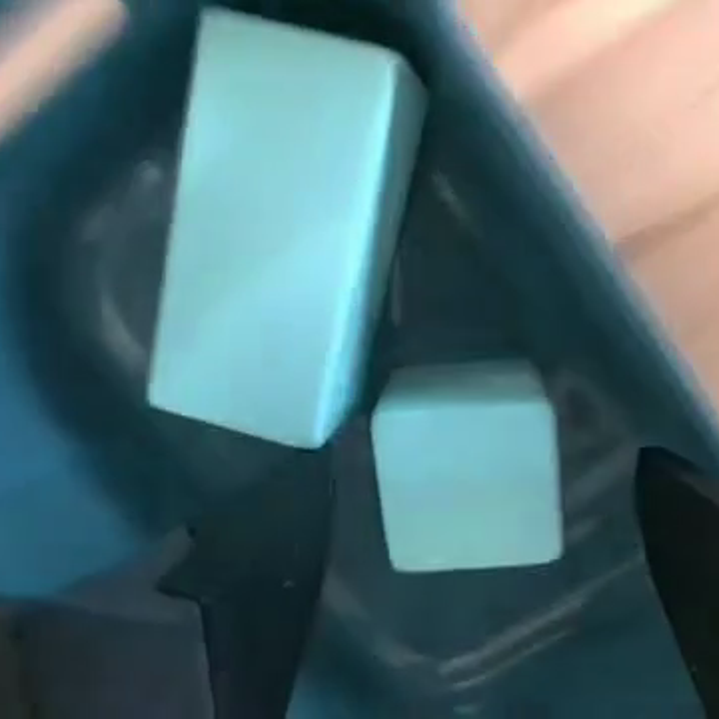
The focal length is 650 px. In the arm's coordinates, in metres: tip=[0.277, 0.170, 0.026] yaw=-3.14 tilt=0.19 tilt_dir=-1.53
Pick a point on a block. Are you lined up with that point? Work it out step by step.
Block: at (464, 416)
Going straight down, the gripper lands at: (487, 478)
Gap right in the image ≈ -0.004 m
Gap up in the image ≈ 0.012 m
Image right, in the arm's axes = (cos(yaw), sin(yaw)) = (cos(-3.14), sin(-3.14)) = (-1.000, -0.002)
Image up, in the arm's axes = (-sin(yaw), cos(yaw)) = (0.002, -1.000)
Move = gap right × image right + gap up × image up = -0.004 × (-1.000, -0.002) + 0.012 × (0.002, -1.000) = (0.004, -0.012) m
Target = tip + move = (0.277, 0.170) + (0.004, -0.012) = (0.281, 0.158) m
Distance to move = √(0.004² + (-0.012)²) = 0.013 m
Lined up (within 0.02 m)? 0.013 < 0.02, so yes
